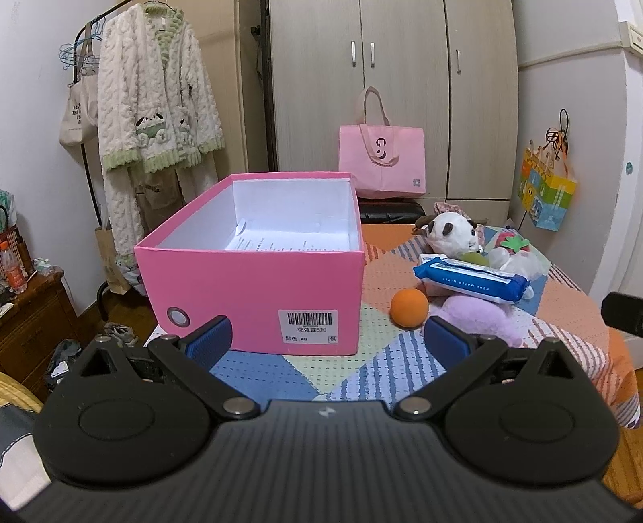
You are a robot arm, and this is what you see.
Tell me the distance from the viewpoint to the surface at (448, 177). About 117.8 cm.
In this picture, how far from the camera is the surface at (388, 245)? The camera is 48.7 cm from the surface at (388, 245).
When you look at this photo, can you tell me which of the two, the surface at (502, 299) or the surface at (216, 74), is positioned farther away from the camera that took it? The surface at (216, 74), I'd say.
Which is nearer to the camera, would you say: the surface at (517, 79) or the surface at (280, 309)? The surface at (280, 309), it seems.
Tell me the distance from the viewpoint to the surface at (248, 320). Close to 25.5 cm.
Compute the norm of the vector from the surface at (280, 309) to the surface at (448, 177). Estimated: 114.5 cm.
